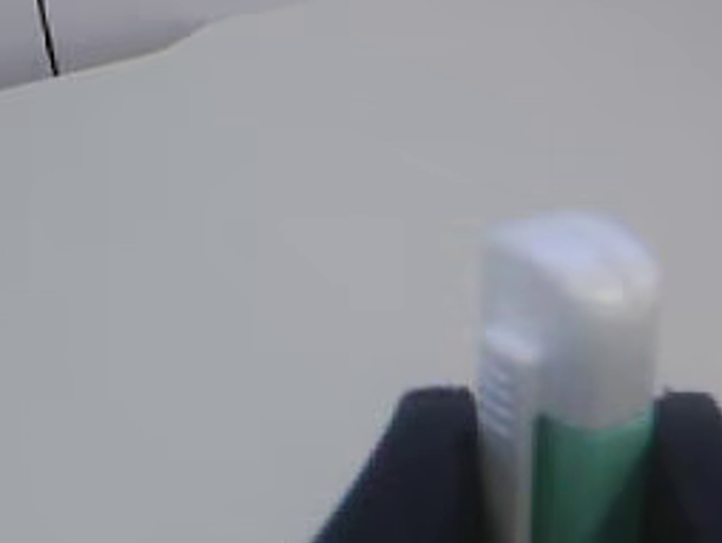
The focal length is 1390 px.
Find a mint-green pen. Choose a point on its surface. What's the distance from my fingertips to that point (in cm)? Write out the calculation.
Where the fingertips would meet: pixel (559, 494), depth ≈ 12.0 cm
Mint-green pen: pixel (567, 280), depth ≈ 9.8 cm
Forward = object depth - fingertip depth = 9.8 - 12.0 = -2.2 cm
Right of the fingertips ≈ 0.0 cm
Down from the fingertips ≈ -2.1 cm
Total distance = √(forward² + right² + down²) = √((-2.2)² + 0.0² + (-2.1)²) = 3.0 cm
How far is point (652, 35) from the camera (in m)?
0.912
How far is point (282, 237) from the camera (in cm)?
71.9
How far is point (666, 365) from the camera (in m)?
0.627
